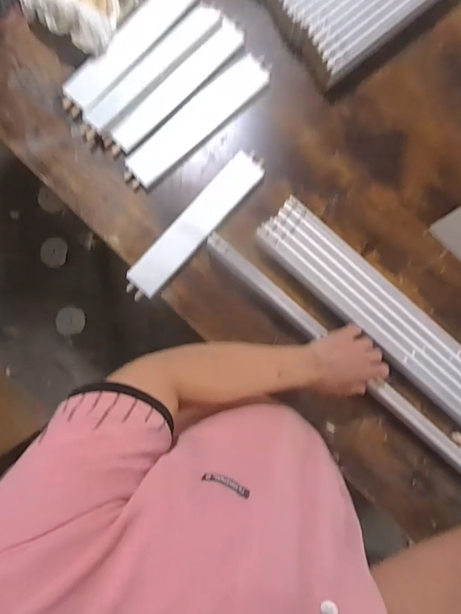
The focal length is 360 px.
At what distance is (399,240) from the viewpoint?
0.640 m

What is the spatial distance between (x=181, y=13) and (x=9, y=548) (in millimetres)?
779

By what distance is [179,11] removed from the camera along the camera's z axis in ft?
2.075

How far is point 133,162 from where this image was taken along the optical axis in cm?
62.0

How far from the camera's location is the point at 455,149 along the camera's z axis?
63.9 cm

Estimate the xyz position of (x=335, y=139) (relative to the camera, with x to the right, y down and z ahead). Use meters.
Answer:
(0.183, -0.292, 0.628)

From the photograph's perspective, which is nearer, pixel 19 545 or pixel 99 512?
pixel 19 545

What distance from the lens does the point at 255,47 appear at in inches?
25.16

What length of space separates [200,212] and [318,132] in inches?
9.81

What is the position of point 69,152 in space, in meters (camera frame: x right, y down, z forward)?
(-0.280, -0.270, 0.629)

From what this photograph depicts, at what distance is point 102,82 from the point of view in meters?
0.624

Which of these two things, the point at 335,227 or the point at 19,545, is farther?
the point at 335,227

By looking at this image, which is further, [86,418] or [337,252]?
[337,252]

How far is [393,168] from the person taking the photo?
2.113ft

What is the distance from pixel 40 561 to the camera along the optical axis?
0.177m

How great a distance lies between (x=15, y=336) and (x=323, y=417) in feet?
4.515

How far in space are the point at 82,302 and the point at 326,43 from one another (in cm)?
127.7

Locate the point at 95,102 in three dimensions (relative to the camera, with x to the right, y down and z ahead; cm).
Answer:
(-23.2, -35.1, 62.1)

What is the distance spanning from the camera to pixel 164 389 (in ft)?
1.164

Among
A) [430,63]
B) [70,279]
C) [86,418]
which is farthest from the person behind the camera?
[70,279]

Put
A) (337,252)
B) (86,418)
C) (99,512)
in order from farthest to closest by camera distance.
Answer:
(337,252)
(86,418)
(99,512)

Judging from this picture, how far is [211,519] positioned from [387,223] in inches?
22.58

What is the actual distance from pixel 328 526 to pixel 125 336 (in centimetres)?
141.5
